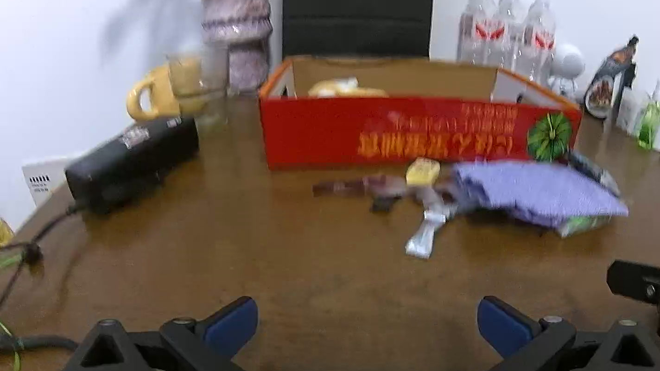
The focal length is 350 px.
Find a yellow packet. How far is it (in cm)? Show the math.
Location: (423, 171)
Endpoints: (405, 172), (440, 172)
Apparent span = 440 - 405 = 35 px
Physical span ≈ 3.2 cm
Distance = focal length * physical span / apparent span = 350 * 3.2 / 35 = 32.0 cm
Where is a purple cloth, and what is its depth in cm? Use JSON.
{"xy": [538, 191], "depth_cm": 24.3}
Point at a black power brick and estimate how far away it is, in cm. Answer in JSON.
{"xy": [132, 163], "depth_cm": 26.0}
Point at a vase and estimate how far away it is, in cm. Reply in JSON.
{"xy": [237, 24], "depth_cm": 49.3}
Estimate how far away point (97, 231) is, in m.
0.227
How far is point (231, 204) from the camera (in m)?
0.267
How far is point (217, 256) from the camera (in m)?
0.214
